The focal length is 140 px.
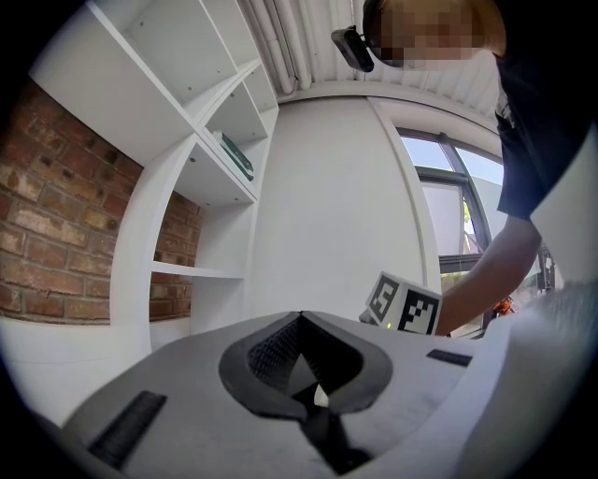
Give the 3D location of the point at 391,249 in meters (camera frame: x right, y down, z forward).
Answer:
(0.475, 0.054, 0.662)

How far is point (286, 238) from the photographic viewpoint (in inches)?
30.78

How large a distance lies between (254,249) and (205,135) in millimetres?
642

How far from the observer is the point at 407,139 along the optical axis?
1250 mm

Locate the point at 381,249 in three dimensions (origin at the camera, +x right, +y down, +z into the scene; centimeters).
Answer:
(42.4, 5.4, 67.1)

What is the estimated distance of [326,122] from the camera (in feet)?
3.351

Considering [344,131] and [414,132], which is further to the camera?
[414,132]

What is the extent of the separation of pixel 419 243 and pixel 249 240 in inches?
32.92

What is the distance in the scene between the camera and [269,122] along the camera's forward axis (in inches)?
23.51

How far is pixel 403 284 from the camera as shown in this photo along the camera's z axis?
0.129m

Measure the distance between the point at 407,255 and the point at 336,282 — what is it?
406 millimetres

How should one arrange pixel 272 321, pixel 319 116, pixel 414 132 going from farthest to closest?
pixel 414 132, pixel 319 116, pixel 272 321

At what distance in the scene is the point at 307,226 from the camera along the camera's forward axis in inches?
30.59

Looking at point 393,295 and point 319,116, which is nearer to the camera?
point 393,295

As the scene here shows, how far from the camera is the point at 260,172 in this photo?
0.488m

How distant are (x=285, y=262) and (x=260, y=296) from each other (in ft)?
0.759

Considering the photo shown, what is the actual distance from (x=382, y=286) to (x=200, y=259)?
1.775 feet

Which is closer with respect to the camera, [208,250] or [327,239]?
[208,250]

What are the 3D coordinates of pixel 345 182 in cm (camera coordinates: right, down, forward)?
(27.8, -34.6, 81.2)

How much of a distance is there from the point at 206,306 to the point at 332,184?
87.1 centimetres

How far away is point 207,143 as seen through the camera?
239 mm

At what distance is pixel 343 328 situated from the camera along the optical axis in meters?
0.074

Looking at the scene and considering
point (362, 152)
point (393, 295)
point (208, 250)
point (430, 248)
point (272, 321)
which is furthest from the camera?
point (362, 152)
